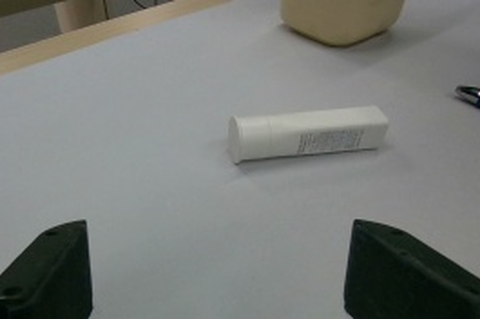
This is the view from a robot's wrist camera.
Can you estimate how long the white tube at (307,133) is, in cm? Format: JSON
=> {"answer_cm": 9.0}
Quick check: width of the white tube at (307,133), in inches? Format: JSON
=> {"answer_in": 0.9}
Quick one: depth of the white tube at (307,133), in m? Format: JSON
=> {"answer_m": 0.221}
